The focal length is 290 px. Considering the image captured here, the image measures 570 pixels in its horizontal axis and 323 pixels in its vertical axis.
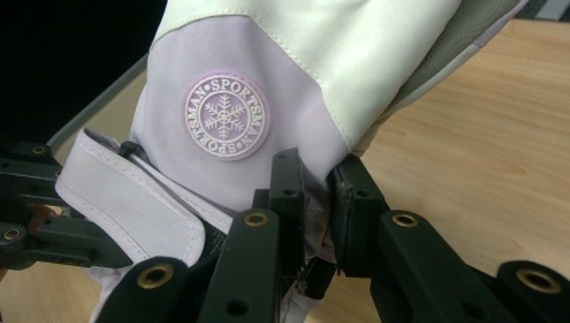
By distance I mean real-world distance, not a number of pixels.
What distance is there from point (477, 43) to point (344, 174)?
0.058 meters

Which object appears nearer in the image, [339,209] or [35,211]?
[339,209]

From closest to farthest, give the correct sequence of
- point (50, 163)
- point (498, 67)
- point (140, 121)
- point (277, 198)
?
1. point (277, 198)
2. point (140, 121)
3. point (50, 163)
4. point (498, 67)

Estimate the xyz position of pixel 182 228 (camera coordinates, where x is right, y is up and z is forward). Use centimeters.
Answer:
(-3.3, -2.1, 9.4)

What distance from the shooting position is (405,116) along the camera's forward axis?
301 millimetres

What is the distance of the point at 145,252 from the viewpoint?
95mm

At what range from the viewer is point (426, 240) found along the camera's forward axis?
62 mm

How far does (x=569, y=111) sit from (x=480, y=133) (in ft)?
0.229

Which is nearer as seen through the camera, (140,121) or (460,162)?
(140,121)

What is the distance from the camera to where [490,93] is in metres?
0.283

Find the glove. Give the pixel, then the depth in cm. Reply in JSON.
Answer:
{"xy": [282, 81], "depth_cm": 9.1}

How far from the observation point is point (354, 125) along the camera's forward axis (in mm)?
91

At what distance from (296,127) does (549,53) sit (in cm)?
33.3

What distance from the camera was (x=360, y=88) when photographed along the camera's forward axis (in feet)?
0.283

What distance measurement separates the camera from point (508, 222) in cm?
21.8

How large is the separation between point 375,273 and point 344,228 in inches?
0.55

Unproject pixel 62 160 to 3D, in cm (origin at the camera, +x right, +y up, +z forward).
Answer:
(-25.7, 0.0, 33.5)

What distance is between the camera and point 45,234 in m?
0.121
